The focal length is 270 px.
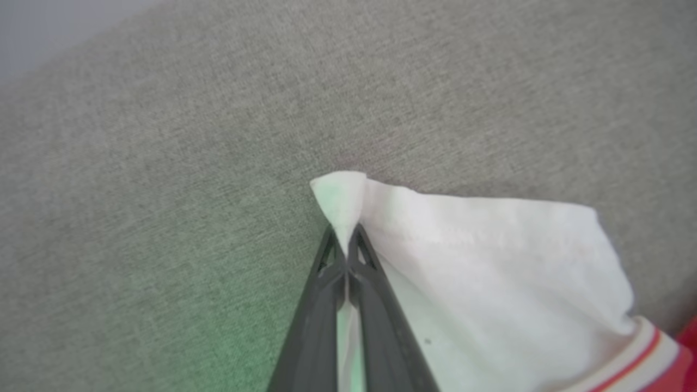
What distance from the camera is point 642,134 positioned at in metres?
0.107

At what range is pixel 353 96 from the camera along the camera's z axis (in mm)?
104

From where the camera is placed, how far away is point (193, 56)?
0.349 feet

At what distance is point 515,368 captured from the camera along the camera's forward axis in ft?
0.304

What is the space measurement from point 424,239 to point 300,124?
2.48 inches

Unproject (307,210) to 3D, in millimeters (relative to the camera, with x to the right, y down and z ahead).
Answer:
(-14, 9, 99)

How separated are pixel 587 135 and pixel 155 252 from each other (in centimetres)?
17.5

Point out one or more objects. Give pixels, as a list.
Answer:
- pale strip (32, 27)

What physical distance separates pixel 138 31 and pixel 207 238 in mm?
91

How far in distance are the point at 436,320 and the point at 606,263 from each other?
0.229 feet

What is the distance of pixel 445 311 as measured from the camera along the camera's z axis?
9.4 cm

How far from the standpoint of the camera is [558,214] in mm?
99

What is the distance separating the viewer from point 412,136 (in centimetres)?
10.3

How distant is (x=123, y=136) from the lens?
10.2 cm

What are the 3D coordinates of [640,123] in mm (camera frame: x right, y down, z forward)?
(127, -27, 107)
